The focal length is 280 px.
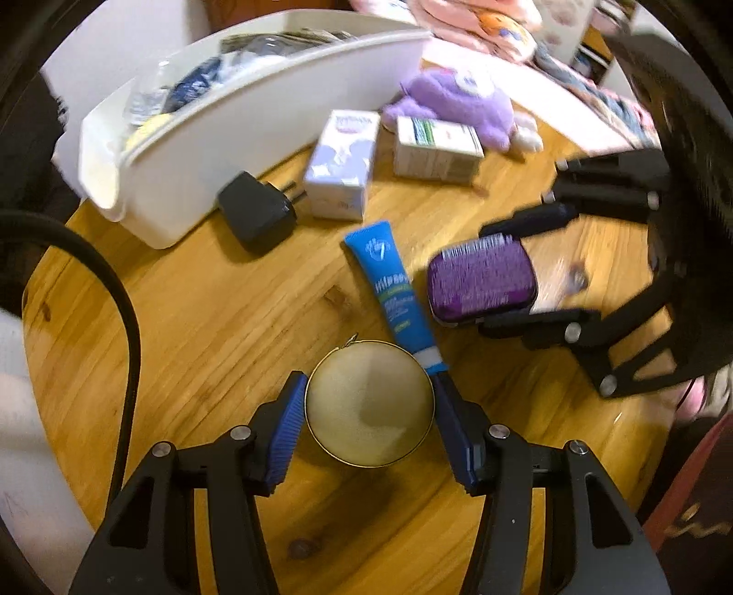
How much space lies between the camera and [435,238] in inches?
7.56

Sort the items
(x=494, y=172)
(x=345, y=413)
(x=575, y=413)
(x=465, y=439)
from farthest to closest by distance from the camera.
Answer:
(x=494, y=172) > (x=575, y=413) > (x=345, y=413) > (x=465, y=439)

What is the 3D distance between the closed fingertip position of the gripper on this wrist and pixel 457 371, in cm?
6.9

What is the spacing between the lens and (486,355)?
168 millimetres

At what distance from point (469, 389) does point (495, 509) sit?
0.12m

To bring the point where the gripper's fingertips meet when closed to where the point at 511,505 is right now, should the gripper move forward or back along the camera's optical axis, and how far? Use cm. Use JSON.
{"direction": "back", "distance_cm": 8.6}

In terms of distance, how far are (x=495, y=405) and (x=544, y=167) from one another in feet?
0.80

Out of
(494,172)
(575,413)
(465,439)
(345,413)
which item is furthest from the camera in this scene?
(494,172)

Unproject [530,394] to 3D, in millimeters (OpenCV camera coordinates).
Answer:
(112, 58, 158)

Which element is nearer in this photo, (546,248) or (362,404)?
(362,404)

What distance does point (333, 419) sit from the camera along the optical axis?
105mm

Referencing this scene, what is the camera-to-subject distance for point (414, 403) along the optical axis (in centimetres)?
10.7

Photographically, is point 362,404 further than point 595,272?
No

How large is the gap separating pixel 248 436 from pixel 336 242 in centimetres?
14.1

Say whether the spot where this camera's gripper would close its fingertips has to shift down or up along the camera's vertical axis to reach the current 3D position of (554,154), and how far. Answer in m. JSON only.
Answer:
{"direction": "up", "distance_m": 0.211}

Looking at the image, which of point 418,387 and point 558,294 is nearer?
point 418,387

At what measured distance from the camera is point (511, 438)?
0.223 ft

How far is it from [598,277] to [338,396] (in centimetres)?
23.9

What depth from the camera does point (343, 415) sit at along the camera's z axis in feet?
0.35

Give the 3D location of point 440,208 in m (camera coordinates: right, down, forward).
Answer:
(0.060, -0.076, 0.201)

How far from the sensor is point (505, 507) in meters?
0.04

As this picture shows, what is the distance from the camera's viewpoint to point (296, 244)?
0.611ft

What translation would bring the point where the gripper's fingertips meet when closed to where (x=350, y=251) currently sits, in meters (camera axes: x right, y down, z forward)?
(-0.008, -0.072, 0.053)

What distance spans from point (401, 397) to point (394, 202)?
0.15m

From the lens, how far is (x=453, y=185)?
21.0 centimetres

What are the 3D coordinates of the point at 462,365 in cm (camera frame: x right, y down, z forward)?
(6.3, 3.6, 16.7)
